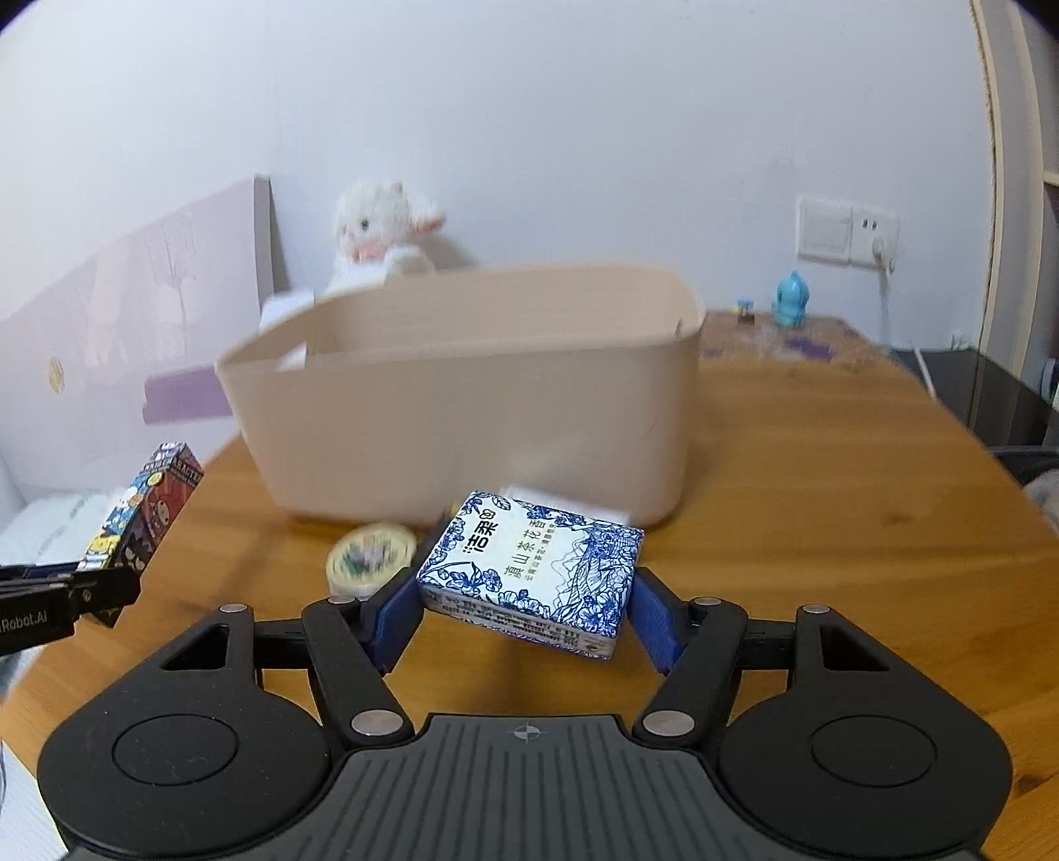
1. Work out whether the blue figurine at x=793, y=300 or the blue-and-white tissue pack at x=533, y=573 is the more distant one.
the blue figurine
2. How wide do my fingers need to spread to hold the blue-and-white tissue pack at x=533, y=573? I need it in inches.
roughly 2.2 inches
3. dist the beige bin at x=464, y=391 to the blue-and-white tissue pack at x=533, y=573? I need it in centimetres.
roughly 11.4 centimetres
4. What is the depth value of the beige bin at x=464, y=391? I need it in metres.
roughly 0.221 metres
